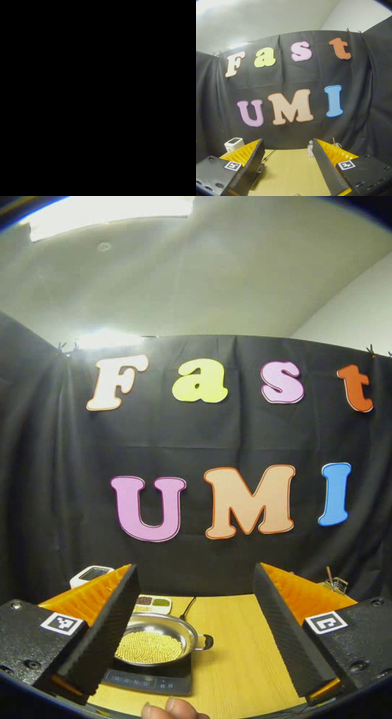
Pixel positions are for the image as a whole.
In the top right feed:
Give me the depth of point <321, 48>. 83.3 centimetres
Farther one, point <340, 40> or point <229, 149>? point <340, 40>
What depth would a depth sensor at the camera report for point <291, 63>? 85.3 centimetres
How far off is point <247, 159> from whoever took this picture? 8.4 centimetres
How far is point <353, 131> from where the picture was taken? 84.1 centimetres
